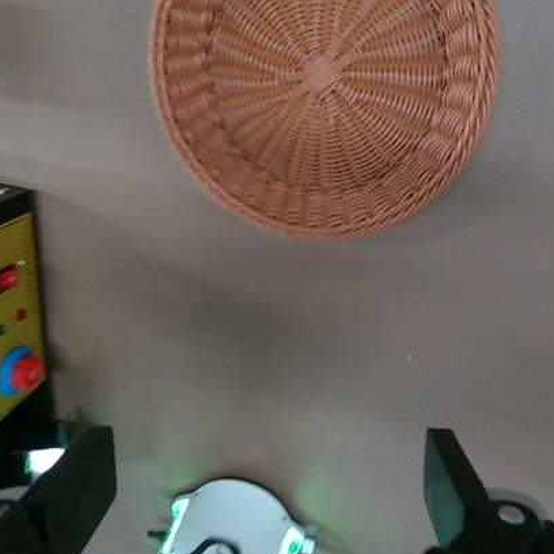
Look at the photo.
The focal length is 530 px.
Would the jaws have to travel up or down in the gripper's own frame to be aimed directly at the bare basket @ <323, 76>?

It's up.

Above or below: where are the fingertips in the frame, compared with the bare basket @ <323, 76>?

The fingertips appear below the bare basket @ <323, 76> in the frame.

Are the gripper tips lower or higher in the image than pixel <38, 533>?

The gripper tips are higher in the image.

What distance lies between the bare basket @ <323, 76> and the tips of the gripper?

Estimated at 0.387m.

